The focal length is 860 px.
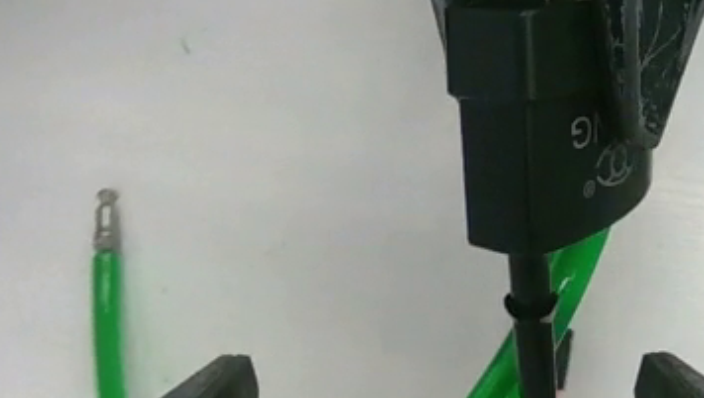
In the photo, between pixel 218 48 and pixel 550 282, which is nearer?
pixel 550 282

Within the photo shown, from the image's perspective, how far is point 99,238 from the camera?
43.4cm

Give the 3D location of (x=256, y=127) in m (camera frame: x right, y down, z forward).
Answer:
(-0.045, -0.034, 0.426)

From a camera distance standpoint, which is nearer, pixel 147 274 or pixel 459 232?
pixel 459 232

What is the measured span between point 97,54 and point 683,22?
1.195 ft

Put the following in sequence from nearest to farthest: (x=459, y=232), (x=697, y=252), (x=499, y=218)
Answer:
(x=499, y=218)
(x=697, y=252)
(x=459, y=232)

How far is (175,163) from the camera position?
17.10 inches

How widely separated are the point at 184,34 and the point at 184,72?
0.021 meters

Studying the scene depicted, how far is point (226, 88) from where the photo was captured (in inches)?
17.20

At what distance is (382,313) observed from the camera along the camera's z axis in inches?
15.02

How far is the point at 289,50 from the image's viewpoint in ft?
1.416

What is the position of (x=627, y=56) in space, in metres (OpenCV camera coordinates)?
(0.049, -0.025, 0.148)

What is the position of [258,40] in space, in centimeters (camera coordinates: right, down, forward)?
(-4.5, -7.7, 43.9)

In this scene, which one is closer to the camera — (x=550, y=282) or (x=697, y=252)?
(x=550, y=282)

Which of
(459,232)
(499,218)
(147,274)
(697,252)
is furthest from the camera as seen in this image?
(147,274)

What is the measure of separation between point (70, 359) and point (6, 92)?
0.149 meters

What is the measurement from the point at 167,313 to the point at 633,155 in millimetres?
291

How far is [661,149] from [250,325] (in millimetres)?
202

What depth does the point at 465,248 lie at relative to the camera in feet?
1.240

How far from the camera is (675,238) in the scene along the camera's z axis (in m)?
0.351

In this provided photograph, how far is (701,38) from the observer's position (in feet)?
1.214

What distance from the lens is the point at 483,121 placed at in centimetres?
15.7

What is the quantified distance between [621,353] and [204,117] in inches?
9.05
